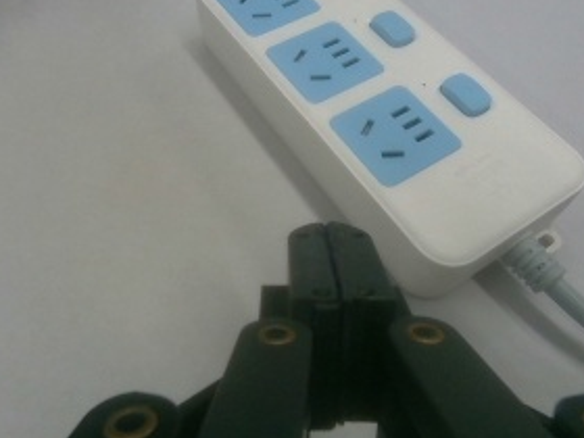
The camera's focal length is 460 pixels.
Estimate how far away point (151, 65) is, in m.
0.212
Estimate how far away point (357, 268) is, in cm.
9.0
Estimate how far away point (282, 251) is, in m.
0.167
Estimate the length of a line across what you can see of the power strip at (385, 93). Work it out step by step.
Actual span ≈ 7.3 cm
Endpoints: (303, 160), (447, 44)
Span in the image = sqrt((447 - 303)^2 + (160 - 44)^2) = 185 px
